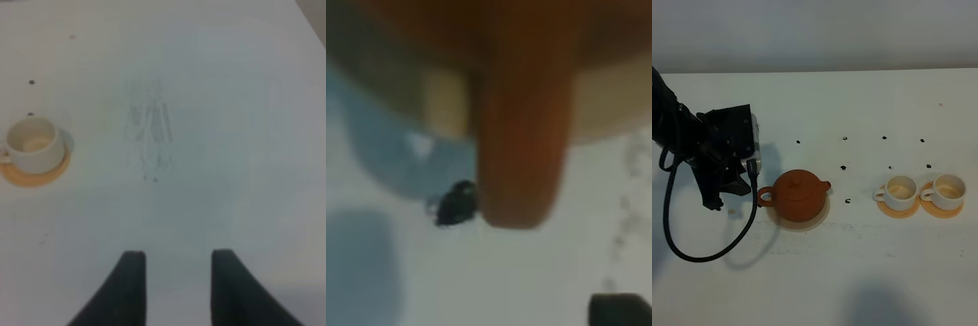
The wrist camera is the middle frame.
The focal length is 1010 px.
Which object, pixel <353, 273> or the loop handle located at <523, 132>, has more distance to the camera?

Pixel <353, 273> is more distant.

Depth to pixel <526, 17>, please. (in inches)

Maybe 5.6 inches.

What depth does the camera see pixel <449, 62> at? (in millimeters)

It's roughly 165 millimeters from the lens.

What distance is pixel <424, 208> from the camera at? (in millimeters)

About 192 millimeters.

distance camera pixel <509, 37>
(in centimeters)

14.4 centimeters, roughly.

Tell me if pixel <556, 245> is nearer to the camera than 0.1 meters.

no

